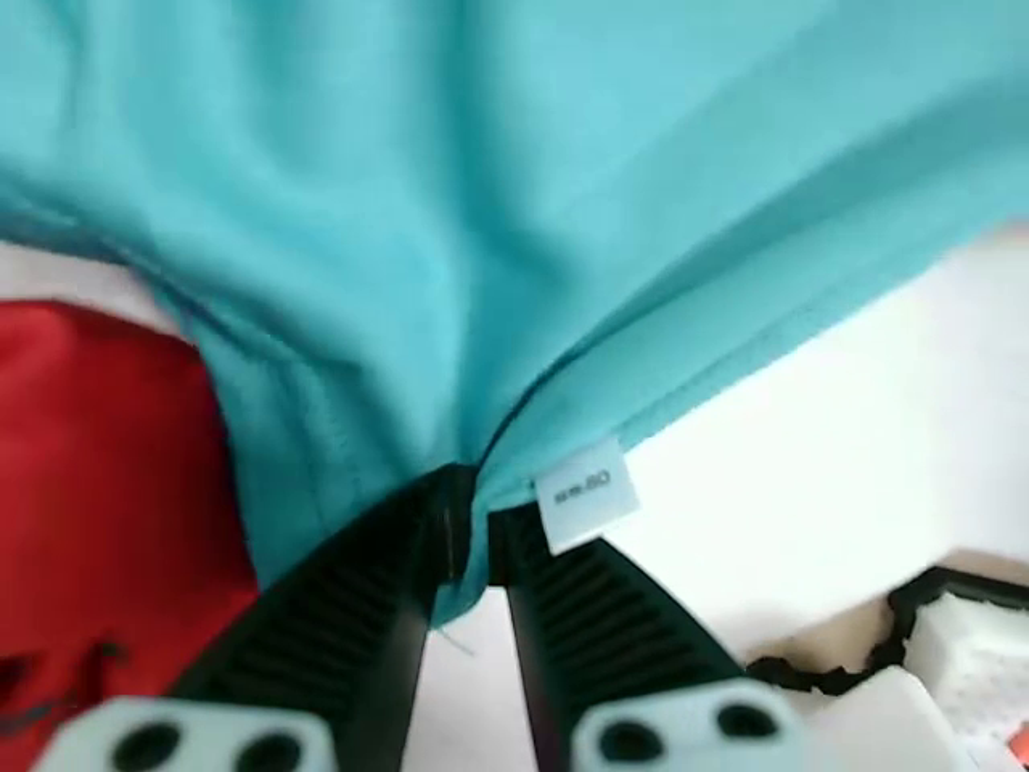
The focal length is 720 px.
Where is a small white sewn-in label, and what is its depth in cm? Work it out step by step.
Location: (579, 491)
Edges: (541, 516), (630, 474)
Apparent size = sqrt((630 - 541)**2 + (516 - 474)**2) = 98 px
Actual size ~ 1.5 cm
Distance = focal length * actual size / apparent size = 720 * 1.5 / 98 = 11.0 cm
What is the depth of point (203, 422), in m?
0.14
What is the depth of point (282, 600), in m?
0.09
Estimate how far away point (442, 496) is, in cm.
12.1
